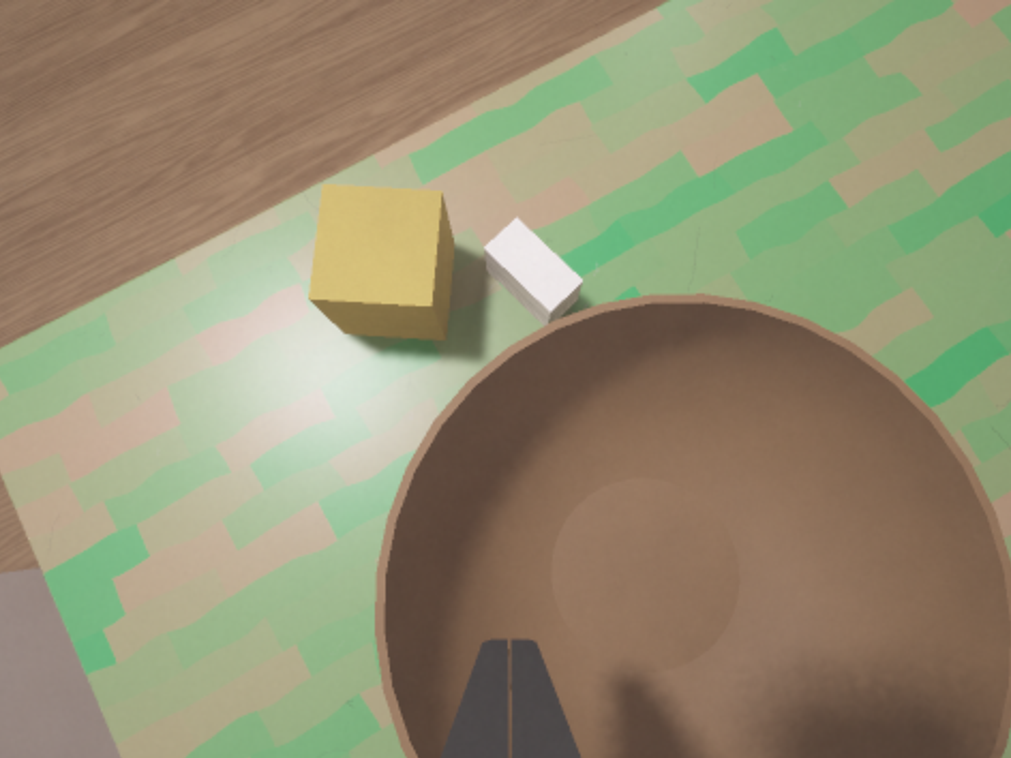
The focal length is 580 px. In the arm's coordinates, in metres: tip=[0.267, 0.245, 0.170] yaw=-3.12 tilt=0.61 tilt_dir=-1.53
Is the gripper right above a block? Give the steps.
Block: pixel (532, 273)
Going straight down, the gripper lands at: (512, 583)
Offset right in the image ≈ 0.010 m
Offset up in the image ≈ 0.129 m
Image right, in the arm's axes = (cos(yaw), sin(yaw)) = (cos(-3.12), sin(-3.12)) = (-1.000, -0.022)
Image up, in the arm's axes = (-sin(yaw), cos(yaw)) = (0.022, -1.000)
Move = offset right × image right + offset up × image up = 0.010 × (-1.000, -0.022) + 0.129 × (0.022, -1.000) = (-0.007, -0.129) m
Goal = tip + move = (0.267, 0.245) + (-0.007, -0.129) = (0.260, 0.116) m
Distance to move = √((-0.007)² + (-0.129)²) = 0.129 m
Lined up (within 0.02 m)? 0.129 ≥ 0.02, so no
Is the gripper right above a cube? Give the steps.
Cube: pixel (384, 262)
Going straight down, the gripper lands at: (512, 583)
Offset right in the image ≈ -0.047 m
Offset up in the image ≈ 0.125 m
Image right, in the arm's axes = (cos(yaw), sin(yaw)) = (cos(-3.12), sin(-3.12)) = (-1.000, -0.022)
Image up, in the arm's axes = (-sin(yaw), cos(yaw)) = (0.022, -1.000)
Move = offset right × image right + offset up × image up = -0.047 × (-1.000, -0.022) + 0.125 × (0.022, -1.000) = (0.050, -0.124) m
Goal = tip + move = (0.267, 0.245) + (0.050, -0.124) = (0.317, 0.121) m
Distance to move = √(0.050² + (-0.124)²) = 0.134 m
Lined up (within 0.02 m)? 0.134 ≥ 0.02, so no
